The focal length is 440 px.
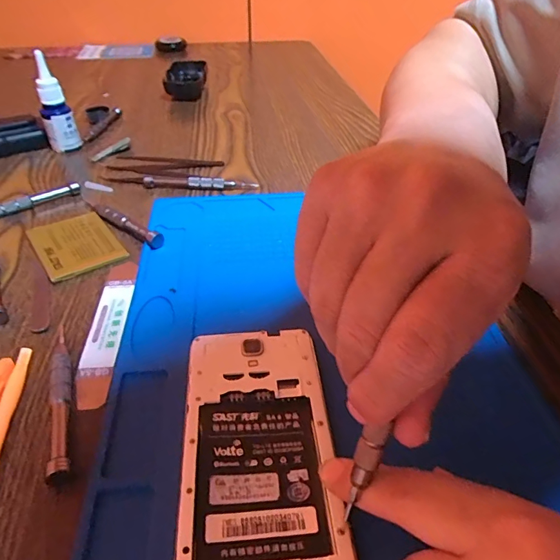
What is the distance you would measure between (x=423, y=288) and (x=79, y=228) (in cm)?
29.9

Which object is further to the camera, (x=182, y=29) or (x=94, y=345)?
(x=182, y=29)

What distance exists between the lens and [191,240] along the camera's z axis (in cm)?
34.8

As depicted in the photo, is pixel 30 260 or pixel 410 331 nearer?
pixel 410 331

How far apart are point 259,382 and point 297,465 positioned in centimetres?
4.7

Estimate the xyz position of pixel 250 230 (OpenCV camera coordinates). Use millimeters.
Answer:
(-24, -41, 357)

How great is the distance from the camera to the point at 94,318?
276mm

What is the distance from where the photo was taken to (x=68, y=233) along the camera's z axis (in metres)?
0.343

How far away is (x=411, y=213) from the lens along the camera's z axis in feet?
0.454

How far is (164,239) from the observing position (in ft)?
1.135

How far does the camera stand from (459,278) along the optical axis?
5.25 inches

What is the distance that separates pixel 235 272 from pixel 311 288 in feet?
0.518

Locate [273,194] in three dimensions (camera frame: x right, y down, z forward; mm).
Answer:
(-6, -78, 400)

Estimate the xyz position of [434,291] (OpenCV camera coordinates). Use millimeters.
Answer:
(47, 3, 135)

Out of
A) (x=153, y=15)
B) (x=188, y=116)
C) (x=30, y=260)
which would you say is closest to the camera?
(x=30, y=260)

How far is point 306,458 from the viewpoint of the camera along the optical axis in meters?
0.205

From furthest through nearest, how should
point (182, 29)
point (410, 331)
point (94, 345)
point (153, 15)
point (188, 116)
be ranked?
point (182, 29) → point (153, 15) → point (188, 116) → point (94, 345) → point (410, 331)

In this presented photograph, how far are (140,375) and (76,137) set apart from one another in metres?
0.339

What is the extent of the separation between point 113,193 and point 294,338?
25.0 centimetres

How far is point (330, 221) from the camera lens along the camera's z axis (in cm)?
15.9

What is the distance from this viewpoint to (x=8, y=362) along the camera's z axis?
0.798ft

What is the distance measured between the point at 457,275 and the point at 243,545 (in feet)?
0.440

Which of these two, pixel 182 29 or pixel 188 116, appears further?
pixel 182 29
